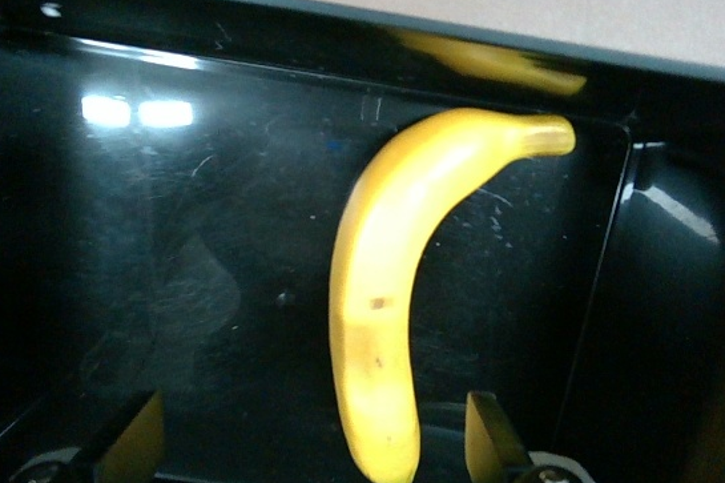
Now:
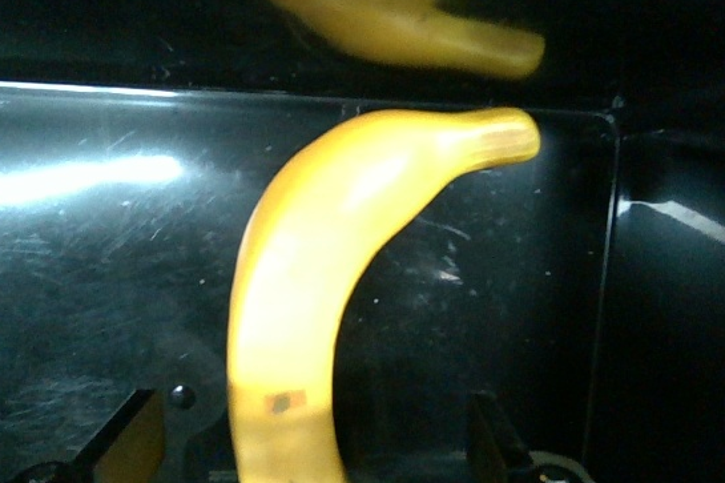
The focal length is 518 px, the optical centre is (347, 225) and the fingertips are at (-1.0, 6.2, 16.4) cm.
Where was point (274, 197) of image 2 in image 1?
[389, 163]
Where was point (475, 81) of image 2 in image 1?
[534, 93]
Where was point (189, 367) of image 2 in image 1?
[296, 279]
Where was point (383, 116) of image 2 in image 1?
[467, 113]
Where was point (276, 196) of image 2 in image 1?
[390, 162]
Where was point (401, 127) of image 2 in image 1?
[481, 122]
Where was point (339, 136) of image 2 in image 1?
[436, 124]
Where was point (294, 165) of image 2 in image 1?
[402, 141]
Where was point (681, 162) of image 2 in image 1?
[675, 168]
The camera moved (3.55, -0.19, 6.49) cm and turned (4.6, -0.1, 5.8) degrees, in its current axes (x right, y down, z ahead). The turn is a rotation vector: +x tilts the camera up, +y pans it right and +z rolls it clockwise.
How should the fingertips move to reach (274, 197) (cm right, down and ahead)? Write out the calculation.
Same point in image 1: (389, 163)
Lens distortion: small
With the camera's turn undone = (389, 163) rotated by (-4.6, 0.1, -5.8) degrees = (385, 201)
Shift in x = 385 - 274 = 111 px
Pixels from centre = 385 - 347 = 38 px
Depth = (focal length * move right - pixels from centre * move ahead) / shift = (518 * 3.55 - 38 * 6.49) / 111 = (1838.9 - 246.62) / 111 = 1592.28 / 111 = 14.3 cm
Right of the camera = (x - centre x) * depth / focal length = (274 - 347) * 14.3 / 518 = -2.0 cm
Down from the camera = (y - centre y) * depth / focal length = (197 - 225) * 14.3 / 518 = -0.8 cm
Offset = (right, down, depth) - fingertips = (-2.0, -0.8, 14.3) - (-1.0, 6.2, 16.4) = (-1.0, -7.0, -2.1) cm
Between the fingers? no
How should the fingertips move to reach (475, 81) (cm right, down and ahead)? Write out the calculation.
Same point in image 1: (534, 93)
Lens distortion: small
With the camera's turn undone = (534, 93) rotated by (-4.6, 0.1, -5.8) degrees = (520, 119)
Shift in x = 520 - 475 = 45 px
Pixels from centre = 520 - 347 = 173 px
Depth = (focal length * move right - pixels from centre * move ahead) / shift = (518 * 3.55 - 173 * 6.49) / 45 = (1838.9 - 1122.77) / 45 = 716.13 / 45 = 15.9 cm
Right of the camera = (x - centre x) * depth / focal length = (475 - 347) * 15.9 / 518 = 3.9 cm
Down from the camera = (y - centre y) * depth / focal length = (81 - 225) * 15.9 / 518 = -4.4 cm
Offset = (right, down, depth) - fingertips = (3.9, -4.4, 15.9) - (-1.0, 6.2, 16.4) = (4.9, -10.6, -0.5) cm
Between the fingers? no
